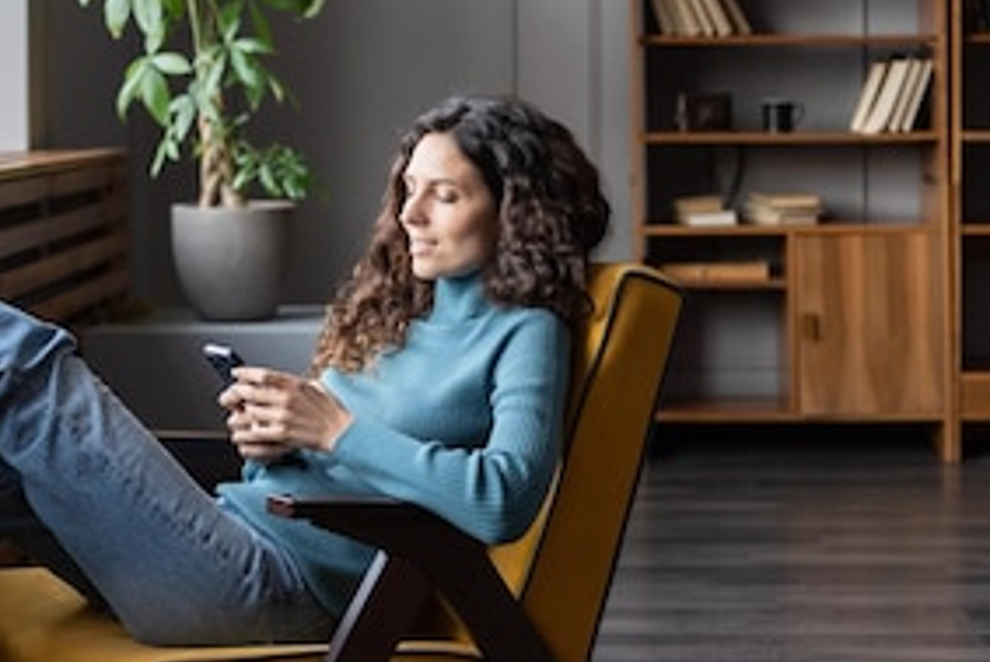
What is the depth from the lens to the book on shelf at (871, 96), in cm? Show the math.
Edges: (881, 59), (858, 133)
Physical span across the view ≈ 22.8 cm
Span in pixels = √((881 − 858)² + (133 − 59)²) = 77 px
Focal length ≈ 2540 px
Depth = focal length × physical span ÷ span in pixels = 2540 × 22.8 ÷ 77 = 752.1 cm
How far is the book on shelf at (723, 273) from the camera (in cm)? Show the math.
Edges: (665, 276), (772, 272)
Physical span across the view ≈ 32.0 cm
Span in pixels = √((772 − 665)² + (276 − 272)²) = 107 px
Depth = focal length × physical span ÷ span in pixels = 2540 × 32.0 ÷ 107 = 759.6 cm
